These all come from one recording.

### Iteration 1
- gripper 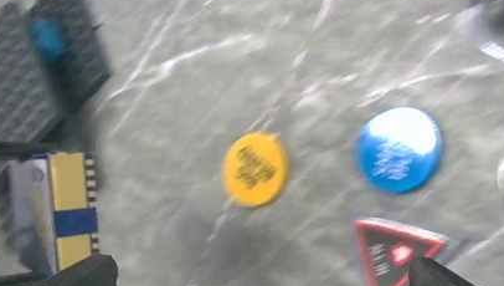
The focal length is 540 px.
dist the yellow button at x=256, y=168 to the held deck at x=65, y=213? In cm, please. approximately 14.5 cm
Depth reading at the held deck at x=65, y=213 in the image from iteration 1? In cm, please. approximately 25.8 cm
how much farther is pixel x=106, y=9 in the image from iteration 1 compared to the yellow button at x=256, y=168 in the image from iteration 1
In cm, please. approximately 13.2 cm

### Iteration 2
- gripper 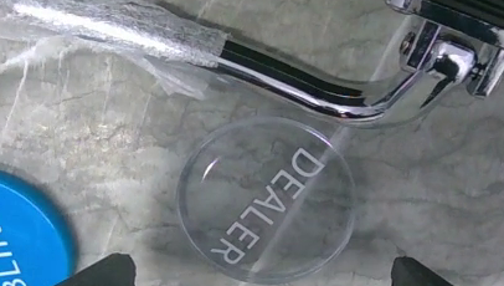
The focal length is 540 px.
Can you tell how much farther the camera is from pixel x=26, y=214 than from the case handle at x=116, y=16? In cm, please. approximately 2.8 cm

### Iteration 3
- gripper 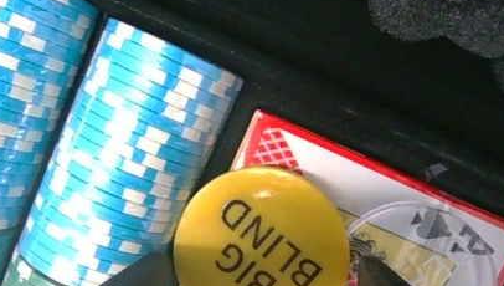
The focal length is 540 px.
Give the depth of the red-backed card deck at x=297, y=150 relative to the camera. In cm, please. approximately 15.6 cm

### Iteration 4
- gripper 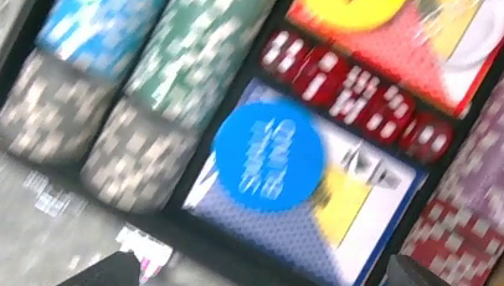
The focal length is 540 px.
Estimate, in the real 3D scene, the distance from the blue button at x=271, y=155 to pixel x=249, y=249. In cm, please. approximately 4.5 cm

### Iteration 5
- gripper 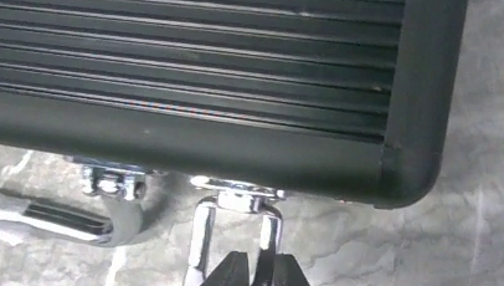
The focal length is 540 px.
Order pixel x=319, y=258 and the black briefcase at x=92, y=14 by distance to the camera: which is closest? the black briefcase at x=92, y=14
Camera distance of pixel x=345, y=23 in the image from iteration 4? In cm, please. approximately 23.8 cm
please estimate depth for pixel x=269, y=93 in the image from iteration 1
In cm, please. approximately 38.0 cm
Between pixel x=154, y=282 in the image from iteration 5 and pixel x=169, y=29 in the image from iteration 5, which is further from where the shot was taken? pixel x=154, y=282 in the image from iteration 5
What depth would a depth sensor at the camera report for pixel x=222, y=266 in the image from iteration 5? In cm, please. approximately 12.8 cm
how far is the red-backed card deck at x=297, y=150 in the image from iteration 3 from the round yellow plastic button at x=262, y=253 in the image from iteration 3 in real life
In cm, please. approximately 3.1 cm
